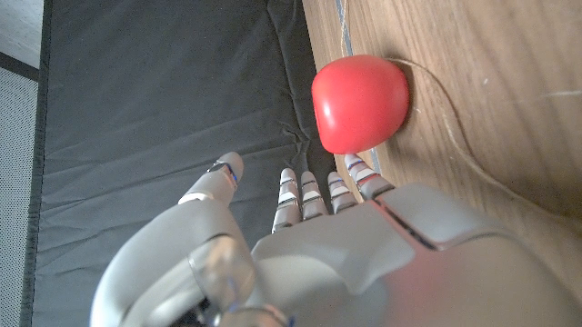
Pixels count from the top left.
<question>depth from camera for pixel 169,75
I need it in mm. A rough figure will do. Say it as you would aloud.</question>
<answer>five hundred ninety-three millimetres</answer>
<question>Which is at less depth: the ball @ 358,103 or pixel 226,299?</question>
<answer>pixel 226,299</answer>
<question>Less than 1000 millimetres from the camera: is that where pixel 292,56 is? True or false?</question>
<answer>true</answer>
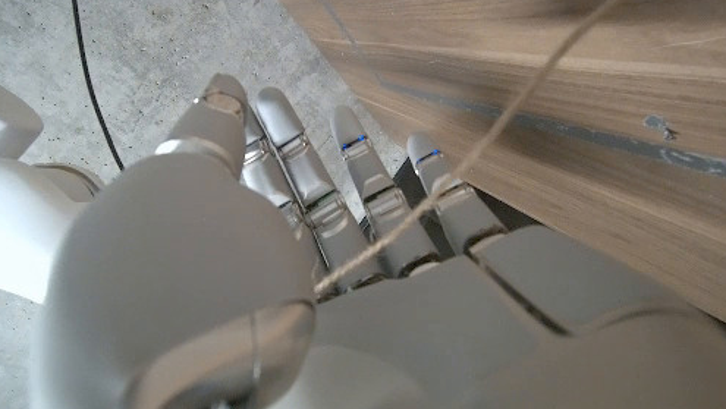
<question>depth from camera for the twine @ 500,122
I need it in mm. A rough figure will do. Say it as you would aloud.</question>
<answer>three hundred eighty-one millimetres</answer>
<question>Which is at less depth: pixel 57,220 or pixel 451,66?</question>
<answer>pixel 57,220</answer>
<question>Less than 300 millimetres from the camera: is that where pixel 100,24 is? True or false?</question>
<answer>false</answer>
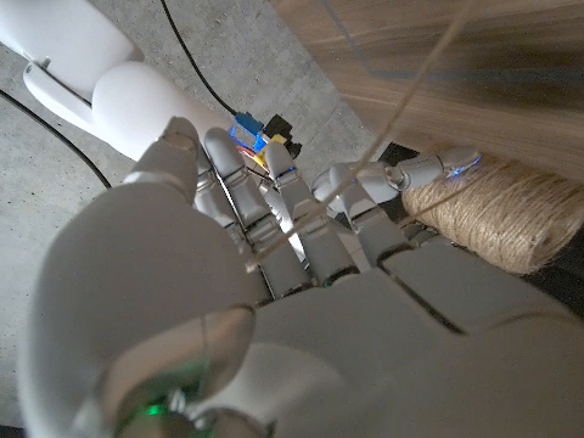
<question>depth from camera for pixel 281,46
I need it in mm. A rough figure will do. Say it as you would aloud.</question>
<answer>seven hundred thirteen millimetres</answer>
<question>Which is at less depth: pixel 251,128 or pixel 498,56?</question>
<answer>pixel 251,128</answer>
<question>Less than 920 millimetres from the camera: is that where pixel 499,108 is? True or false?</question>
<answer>true</answer>
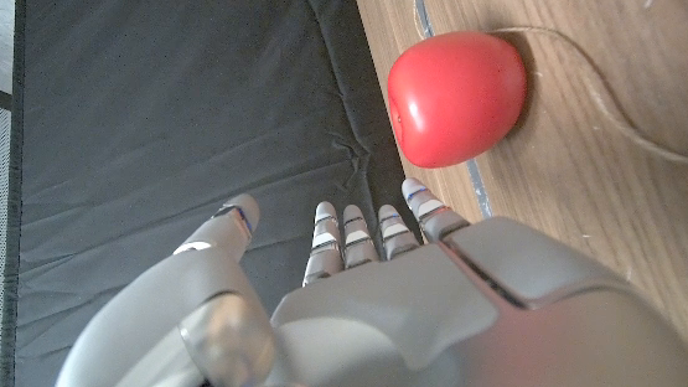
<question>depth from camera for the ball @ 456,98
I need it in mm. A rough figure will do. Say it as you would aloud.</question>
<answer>one hundred fifty-three millimetres</answer>
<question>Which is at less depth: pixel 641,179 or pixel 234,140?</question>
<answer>pixel 641,179</answer>
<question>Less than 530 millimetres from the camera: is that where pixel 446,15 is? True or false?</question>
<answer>true</answer>
